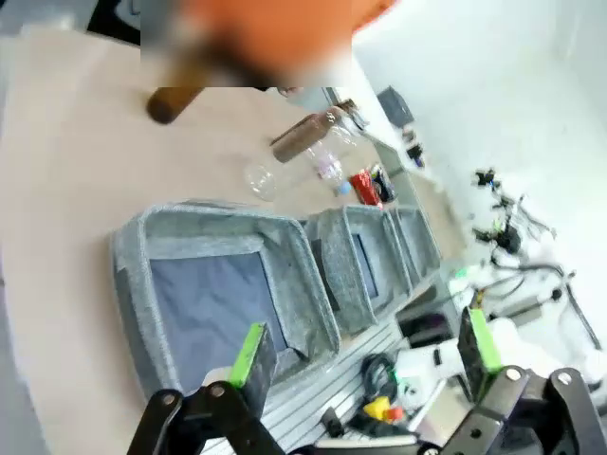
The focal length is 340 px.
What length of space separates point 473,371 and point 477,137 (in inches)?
134.49

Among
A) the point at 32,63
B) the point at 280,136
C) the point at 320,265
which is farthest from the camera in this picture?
the point at 280,136

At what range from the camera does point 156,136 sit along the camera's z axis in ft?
1.497

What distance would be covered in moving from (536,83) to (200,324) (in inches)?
138.78

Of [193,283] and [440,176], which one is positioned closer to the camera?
[193,283]

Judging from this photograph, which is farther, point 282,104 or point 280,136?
point 282,104

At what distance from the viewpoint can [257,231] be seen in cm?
52.2

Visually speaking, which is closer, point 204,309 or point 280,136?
point 204,309

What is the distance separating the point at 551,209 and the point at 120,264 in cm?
338.4

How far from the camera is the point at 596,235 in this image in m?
2.350

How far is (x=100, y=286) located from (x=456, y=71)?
10.445 ft

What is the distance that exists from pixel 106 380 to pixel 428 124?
350.9 cm

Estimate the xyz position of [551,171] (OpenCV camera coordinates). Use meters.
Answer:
(2.293, -0.572, 2.571)

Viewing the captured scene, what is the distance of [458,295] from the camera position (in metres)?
1.914

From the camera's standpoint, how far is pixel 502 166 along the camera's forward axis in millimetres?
2849

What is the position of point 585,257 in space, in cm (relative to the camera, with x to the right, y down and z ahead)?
(261.7, 22.8, 242.3)

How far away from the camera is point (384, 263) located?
0.811 metres

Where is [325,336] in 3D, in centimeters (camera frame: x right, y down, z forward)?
(3.3, 15.6, 49.7)

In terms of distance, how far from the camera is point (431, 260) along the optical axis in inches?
42.80

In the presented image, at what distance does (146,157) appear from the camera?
0.429m

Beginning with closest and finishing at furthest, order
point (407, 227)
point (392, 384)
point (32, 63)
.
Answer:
point (32, 63), point (392, 384), point (407, 227)

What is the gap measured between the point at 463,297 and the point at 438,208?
67.3 centimetres

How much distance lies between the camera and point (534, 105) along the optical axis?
2.582m
